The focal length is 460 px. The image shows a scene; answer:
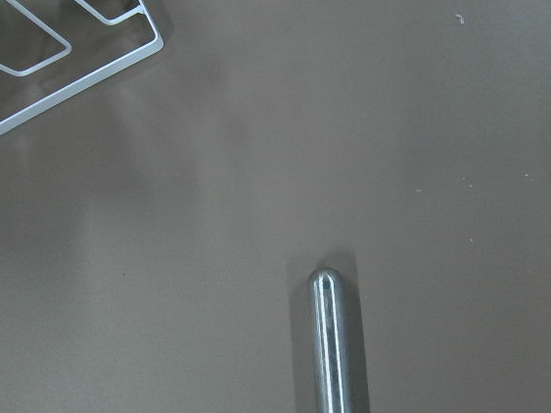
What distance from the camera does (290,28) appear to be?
0.321m

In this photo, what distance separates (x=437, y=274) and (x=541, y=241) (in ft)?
0.243

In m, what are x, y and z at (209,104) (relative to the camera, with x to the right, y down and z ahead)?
(-0.046, -0.072, 0.322)

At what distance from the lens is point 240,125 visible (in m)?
0.320

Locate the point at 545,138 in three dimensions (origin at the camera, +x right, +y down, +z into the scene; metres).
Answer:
(0.186, -0.047, 0.311)

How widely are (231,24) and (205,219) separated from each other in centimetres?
13.9

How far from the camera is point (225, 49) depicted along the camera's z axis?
32.2cm

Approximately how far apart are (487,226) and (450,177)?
0.137ft

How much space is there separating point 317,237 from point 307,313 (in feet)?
0.174

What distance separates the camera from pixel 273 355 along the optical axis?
314 mm

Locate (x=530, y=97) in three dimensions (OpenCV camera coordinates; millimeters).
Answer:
(176, -75, 312)

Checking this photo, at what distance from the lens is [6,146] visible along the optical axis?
0.327 metres

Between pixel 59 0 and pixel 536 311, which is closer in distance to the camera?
pixel 536 311

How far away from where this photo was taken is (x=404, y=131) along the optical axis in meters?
0.315

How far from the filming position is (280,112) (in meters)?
0.319

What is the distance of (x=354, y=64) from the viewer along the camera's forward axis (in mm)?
318

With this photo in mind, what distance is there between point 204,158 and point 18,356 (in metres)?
0.191

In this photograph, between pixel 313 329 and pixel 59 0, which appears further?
pixel 59 0

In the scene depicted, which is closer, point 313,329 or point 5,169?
point 313,329

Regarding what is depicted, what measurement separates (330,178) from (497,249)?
0.124m

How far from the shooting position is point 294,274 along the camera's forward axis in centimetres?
31.5
